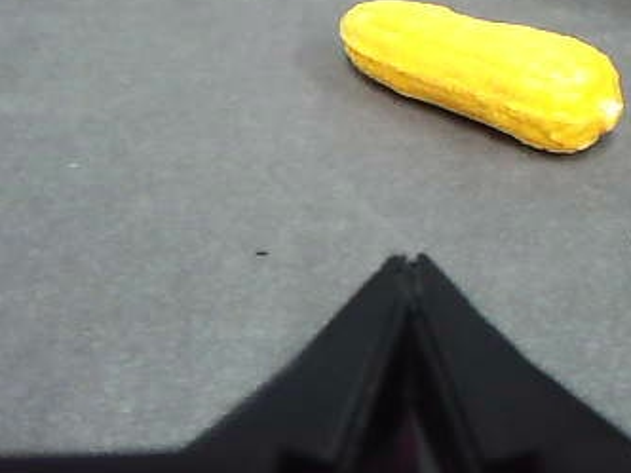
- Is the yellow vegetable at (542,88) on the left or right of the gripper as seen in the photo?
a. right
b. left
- a. right
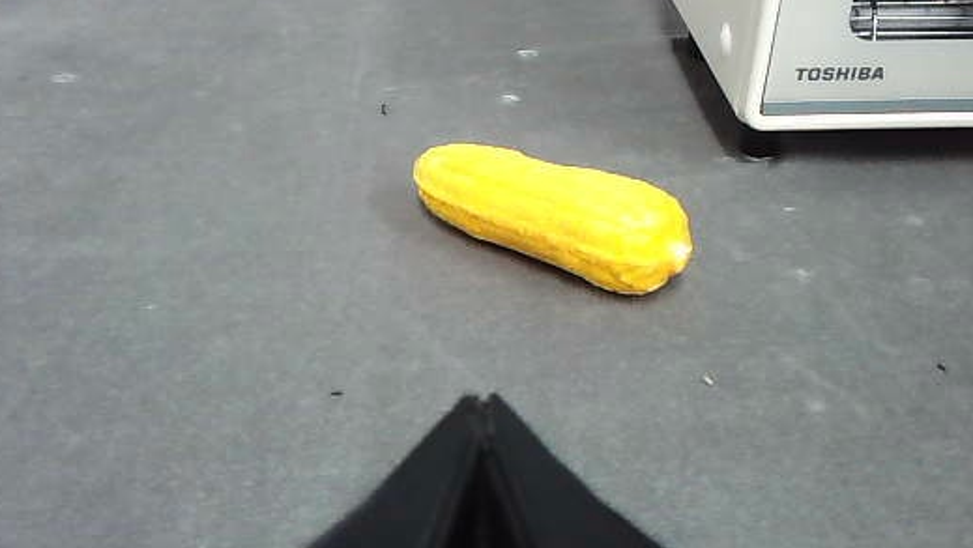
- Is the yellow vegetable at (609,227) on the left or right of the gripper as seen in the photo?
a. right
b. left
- a. right
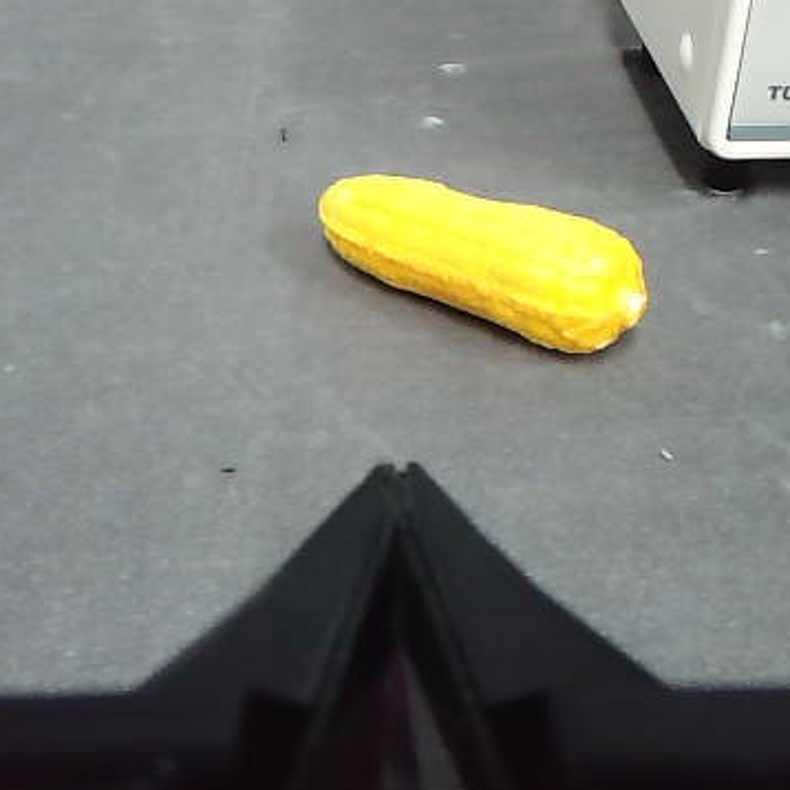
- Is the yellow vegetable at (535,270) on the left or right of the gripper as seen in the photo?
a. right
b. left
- a. right
